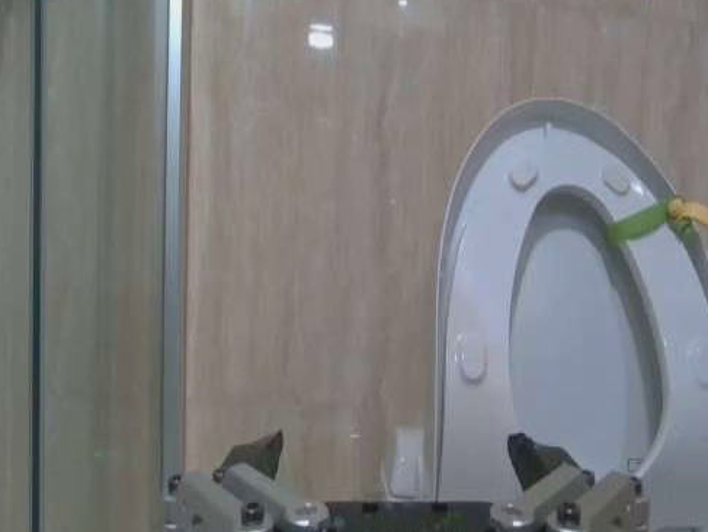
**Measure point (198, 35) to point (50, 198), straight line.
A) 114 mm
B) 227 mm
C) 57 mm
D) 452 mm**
D)

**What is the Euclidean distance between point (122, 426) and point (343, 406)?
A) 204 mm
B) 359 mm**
B)

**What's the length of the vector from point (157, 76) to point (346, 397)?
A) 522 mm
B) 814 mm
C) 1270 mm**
A)

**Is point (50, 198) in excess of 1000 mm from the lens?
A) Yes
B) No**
B)

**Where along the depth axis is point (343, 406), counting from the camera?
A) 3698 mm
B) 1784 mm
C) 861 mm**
C)

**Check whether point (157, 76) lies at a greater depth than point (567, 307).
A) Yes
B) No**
A)

